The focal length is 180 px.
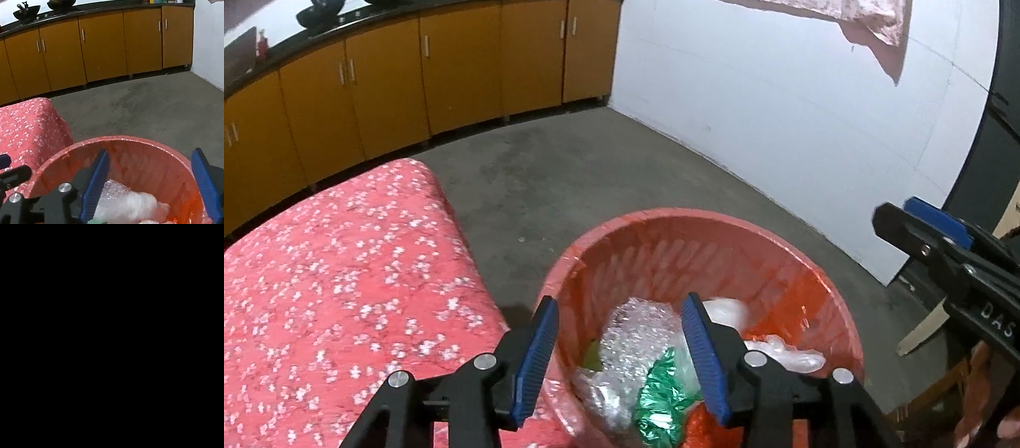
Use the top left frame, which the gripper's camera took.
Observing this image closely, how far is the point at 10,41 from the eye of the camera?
4.558 ft

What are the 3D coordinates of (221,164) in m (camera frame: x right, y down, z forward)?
(0.541, 0.276, 0.760)

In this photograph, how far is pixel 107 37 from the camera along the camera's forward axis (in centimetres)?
155.1

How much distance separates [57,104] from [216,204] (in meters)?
1.66

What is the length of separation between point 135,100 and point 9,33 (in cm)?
134.2

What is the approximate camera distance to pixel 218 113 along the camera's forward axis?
112.5 cm

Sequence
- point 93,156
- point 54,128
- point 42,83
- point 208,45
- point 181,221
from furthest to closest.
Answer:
point 42,83 → point 208,45 → point 54,128 → point 93,156 → point 181,221

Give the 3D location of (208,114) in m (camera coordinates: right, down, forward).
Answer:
(0.684, 0.019, 1.142)

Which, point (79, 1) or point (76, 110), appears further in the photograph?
point (79, 1)

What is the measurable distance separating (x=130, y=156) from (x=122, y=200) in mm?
86

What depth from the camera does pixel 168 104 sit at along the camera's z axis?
134.3 centimetres

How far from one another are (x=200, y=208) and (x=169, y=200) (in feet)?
0.39

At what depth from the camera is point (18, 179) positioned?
0.16 metres

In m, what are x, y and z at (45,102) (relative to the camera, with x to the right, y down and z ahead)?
(-0.206, -0.029, 0.526)

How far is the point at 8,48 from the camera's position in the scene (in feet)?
4.66

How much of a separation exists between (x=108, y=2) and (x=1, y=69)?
4.527 feet

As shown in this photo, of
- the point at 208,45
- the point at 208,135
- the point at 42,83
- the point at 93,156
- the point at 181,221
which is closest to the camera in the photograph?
the point at 181,221

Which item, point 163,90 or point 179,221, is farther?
point 163,90

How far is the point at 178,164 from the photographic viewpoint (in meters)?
0.26

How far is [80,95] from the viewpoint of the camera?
1.71 m

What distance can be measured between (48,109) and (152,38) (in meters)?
1.43

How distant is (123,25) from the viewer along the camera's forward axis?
1511 millimetres

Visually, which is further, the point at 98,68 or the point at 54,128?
the point at 98,68
